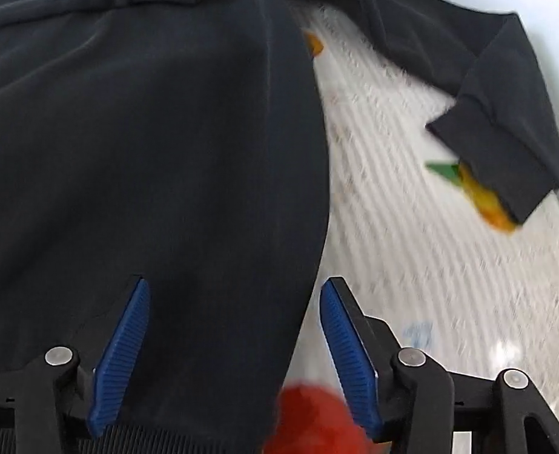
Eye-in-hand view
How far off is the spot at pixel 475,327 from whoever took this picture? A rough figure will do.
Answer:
Approximately 6 in.
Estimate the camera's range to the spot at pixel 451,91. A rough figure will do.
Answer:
Approximately 10 in.
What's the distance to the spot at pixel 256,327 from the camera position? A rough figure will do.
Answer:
Approximately 5 in.
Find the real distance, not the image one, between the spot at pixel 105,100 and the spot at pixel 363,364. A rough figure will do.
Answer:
Approximately 6 in.
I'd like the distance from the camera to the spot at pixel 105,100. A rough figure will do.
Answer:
Approximately 6 in.
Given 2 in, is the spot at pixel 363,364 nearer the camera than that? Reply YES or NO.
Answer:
NO.
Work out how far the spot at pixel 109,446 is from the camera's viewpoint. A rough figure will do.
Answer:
Approximately 4 in.
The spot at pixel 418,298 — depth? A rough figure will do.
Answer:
Approximately 6 in.
